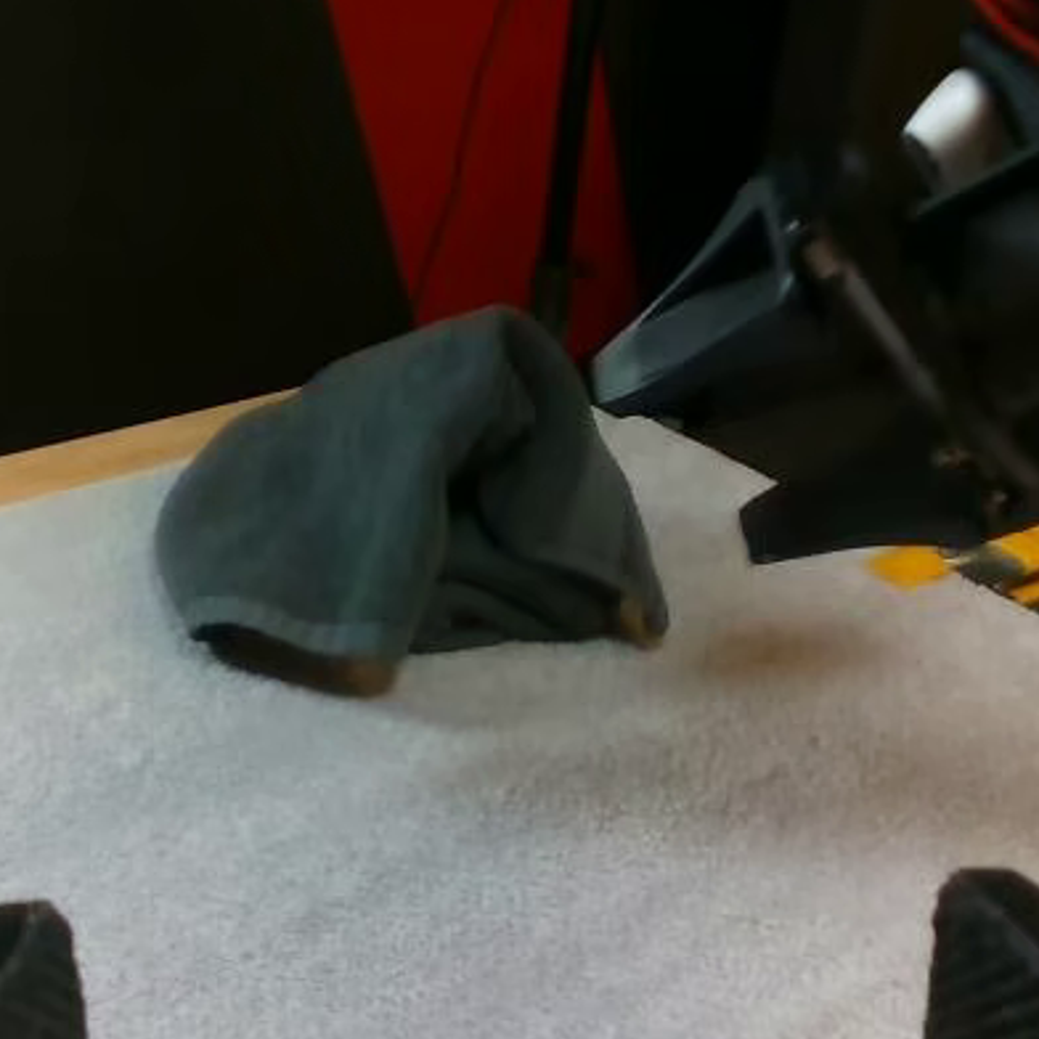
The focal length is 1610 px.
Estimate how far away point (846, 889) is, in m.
0.56
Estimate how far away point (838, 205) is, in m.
0.40
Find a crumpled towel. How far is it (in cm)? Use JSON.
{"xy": [409, 507], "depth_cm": 67.6}
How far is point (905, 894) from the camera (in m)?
0.56
